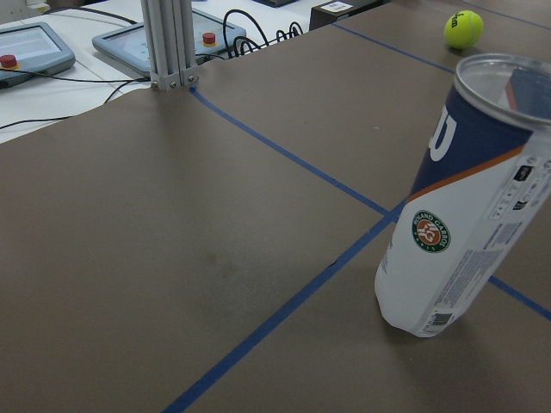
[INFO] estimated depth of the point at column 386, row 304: 33 centimeters
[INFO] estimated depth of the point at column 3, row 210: 41 centimeters
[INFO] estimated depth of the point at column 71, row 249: 38 centimeters
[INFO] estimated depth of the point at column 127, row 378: 30 centimeters
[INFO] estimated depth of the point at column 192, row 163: 48 centimeters
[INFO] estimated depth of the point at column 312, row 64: 69 centimeters
